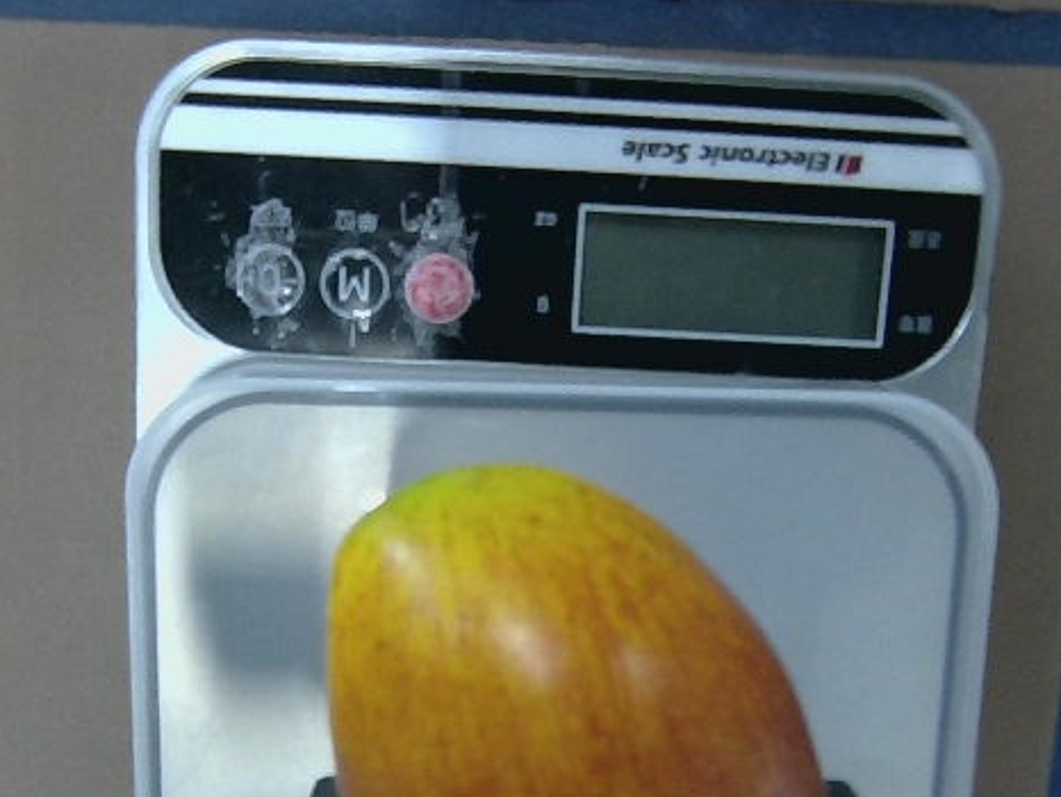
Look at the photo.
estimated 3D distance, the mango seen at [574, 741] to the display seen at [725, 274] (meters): 0.096
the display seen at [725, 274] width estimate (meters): 0.021
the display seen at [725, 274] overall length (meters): 0.053
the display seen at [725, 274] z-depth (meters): 0.181
